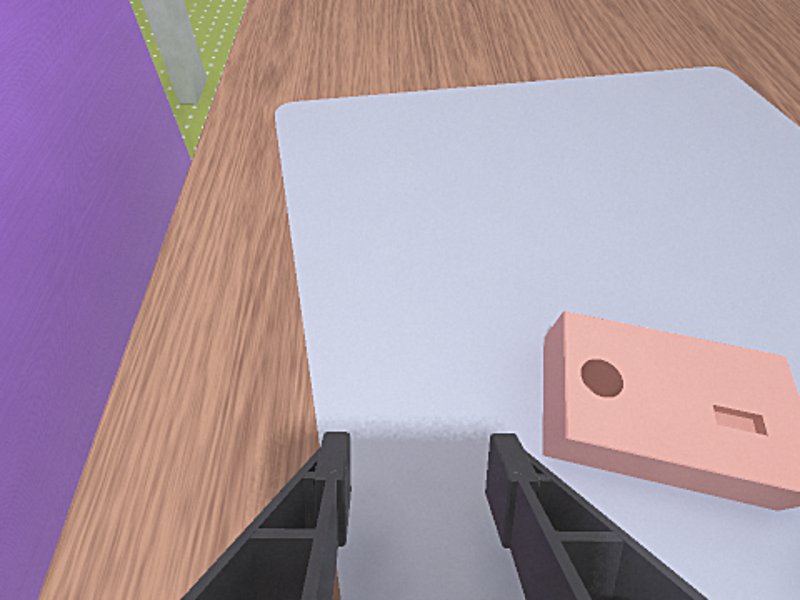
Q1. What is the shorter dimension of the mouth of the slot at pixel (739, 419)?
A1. Approximately 0.7cm.

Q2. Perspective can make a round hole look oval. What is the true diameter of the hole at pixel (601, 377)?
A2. Approximately 1.4cm.

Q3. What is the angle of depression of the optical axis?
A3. Approximately 56°.

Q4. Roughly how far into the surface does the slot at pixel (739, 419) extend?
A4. Approximately 0.4cm.

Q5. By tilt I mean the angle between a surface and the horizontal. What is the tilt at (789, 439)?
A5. Approximately 0°.

